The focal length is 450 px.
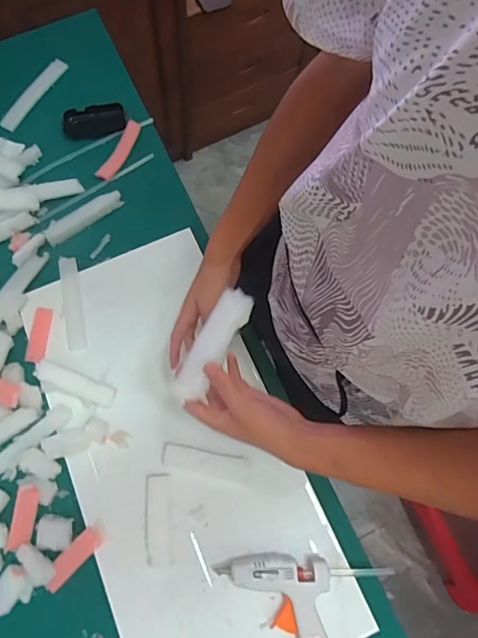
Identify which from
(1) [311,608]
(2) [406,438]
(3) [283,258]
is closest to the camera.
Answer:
(2) [406,438]

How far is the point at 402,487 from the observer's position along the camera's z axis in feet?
1.42

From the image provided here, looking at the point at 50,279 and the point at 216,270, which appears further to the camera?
the point at 50,279

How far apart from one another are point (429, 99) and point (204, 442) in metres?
0.53

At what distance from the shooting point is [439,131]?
9.16 inches

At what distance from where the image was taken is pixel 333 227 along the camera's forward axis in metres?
0.38

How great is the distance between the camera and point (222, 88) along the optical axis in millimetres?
1339

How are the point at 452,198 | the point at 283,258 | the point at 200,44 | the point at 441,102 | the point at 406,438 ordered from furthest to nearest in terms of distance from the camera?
1. the point at 200,44
2. the point at 283,258
3. the point at 406,438
4. the point at 452,198
5. the point at 441,102

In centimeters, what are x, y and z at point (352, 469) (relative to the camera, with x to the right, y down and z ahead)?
(10.3, 13.7, 45.4)

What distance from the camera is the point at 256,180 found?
50.2 cm

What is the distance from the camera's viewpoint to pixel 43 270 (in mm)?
695

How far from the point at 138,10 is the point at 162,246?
0.64m

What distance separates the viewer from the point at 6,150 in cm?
72.7

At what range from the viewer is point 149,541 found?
61.7 centimetres

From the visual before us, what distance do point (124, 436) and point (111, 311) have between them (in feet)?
0.61

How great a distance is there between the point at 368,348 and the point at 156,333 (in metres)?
0.40

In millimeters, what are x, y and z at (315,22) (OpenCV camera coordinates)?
(54, -219, 319)

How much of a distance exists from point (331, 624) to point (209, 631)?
0.15 m

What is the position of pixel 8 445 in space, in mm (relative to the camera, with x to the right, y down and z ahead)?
(-329, 173, 624)

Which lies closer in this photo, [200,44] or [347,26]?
[347,26]

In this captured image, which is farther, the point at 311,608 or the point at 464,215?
the point at 311,608

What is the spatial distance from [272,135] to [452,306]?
29.0cm

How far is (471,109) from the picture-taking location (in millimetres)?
215
